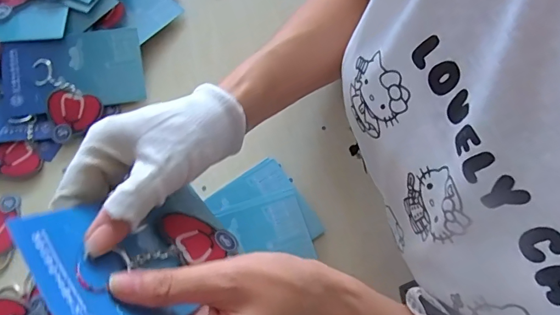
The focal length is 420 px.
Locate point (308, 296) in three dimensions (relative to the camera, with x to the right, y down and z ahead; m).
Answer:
(0.014, 0.071, 0.225)

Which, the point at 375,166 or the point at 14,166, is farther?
the point at 14,166

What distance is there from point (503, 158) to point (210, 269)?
0.499 feet

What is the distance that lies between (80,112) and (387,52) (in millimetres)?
298

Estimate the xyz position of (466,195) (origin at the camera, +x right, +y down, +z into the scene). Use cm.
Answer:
(9.6, 1.9, 23.2)

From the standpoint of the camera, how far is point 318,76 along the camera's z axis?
341 millimetres

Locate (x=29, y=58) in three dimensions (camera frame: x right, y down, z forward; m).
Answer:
(-0.252, -0.099, 0.398)

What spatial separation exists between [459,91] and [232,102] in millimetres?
129

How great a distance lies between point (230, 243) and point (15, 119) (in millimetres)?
266

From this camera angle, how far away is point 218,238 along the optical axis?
282 millimetres

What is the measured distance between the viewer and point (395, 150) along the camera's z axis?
0.28 m

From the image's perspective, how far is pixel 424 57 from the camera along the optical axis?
24.0 cm

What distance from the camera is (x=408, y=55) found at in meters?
0.25

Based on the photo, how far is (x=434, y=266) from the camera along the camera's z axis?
26.6 centimetres

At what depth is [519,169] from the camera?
8.22 inches

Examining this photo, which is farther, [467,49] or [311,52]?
[311,52]

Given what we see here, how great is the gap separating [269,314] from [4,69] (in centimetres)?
36.6

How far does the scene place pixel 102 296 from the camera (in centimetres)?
20.2

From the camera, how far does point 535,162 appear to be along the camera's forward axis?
202mm

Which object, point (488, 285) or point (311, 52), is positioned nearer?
point (488, 285)

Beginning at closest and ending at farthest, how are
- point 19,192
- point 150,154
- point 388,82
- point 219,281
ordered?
point 219,281 → point 150,154 → point 388,82 → point 19,192

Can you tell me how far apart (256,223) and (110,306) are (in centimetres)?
17.8

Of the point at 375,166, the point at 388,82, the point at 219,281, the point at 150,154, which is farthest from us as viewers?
the point at 375,166
